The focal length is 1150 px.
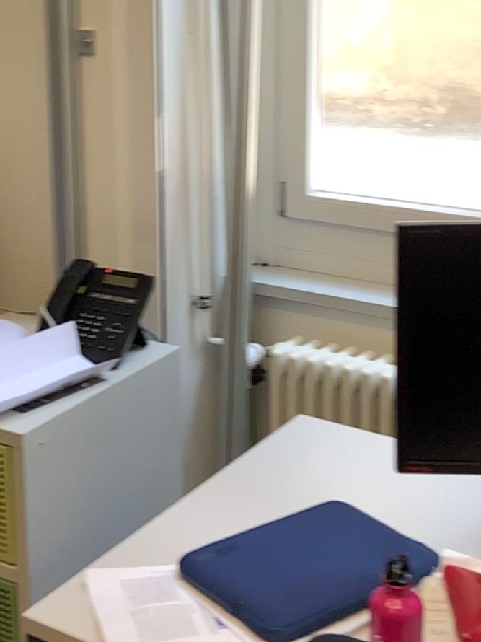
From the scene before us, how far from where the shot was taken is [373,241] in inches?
112

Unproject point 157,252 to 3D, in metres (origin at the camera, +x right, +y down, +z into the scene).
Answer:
(-0.18, -0.15, 2.56)

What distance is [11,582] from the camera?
2.12 meters

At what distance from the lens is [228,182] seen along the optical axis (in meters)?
2.58

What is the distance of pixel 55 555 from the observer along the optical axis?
7.10 feet

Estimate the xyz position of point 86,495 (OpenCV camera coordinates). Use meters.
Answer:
(-0.29, 0.33, 2.21)

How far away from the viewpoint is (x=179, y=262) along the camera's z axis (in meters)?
2.59

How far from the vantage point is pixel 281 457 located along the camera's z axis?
6.95 feet

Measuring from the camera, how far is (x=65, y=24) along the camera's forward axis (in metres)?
2.44

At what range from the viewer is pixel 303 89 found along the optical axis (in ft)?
8.98

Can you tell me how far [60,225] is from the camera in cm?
265
